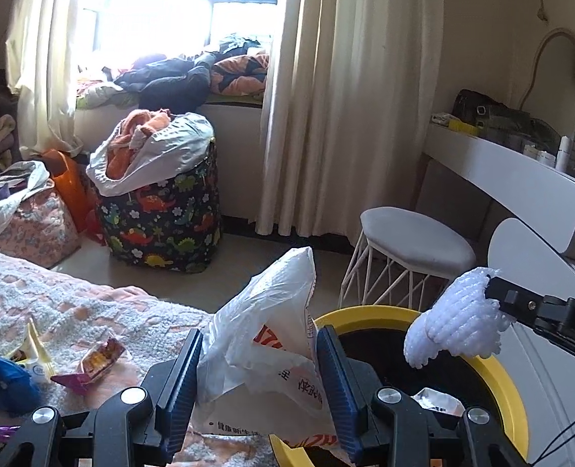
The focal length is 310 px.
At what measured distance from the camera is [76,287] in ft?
1.062

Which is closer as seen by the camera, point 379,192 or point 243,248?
point 379,192

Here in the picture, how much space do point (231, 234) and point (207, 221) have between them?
0.320m

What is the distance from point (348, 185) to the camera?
132.9 centimetres

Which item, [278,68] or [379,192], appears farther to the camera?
[379,192]

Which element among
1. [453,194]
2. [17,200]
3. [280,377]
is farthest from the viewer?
[453,194]

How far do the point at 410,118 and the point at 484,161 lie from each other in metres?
0.460

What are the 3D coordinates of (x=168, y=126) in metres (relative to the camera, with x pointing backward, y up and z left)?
(-1.018, 0.396, 0.419)

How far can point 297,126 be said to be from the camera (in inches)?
45.86

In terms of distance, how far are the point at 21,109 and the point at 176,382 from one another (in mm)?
1880

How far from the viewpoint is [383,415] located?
0.070m

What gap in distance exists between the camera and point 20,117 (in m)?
1.122

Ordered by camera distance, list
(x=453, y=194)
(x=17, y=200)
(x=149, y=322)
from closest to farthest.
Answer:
(x=149, y=322) → (x=17, y=200) → (x=453, y=194)

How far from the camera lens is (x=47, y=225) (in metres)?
1.028

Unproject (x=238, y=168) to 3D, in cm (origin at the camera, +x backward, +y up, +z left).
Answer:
(-137.1, 29.4, 21.5)

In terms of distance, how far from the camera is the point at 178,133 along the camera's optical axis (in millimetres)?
1005

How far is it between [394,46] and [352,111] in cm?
33.6

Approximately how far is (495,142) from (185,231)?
1262 millimetres

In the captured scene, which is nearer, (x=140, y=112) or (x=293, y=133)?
(x=140, y=112)

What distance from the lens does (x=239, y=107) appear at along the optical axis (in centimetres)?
128.0

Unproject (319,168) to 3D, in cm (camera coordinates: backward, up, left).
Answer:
(-126.8, 26.9, -13.7)

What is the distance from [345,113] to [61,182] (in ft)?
4.286

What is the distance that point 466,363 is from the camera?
30.2 centimetres
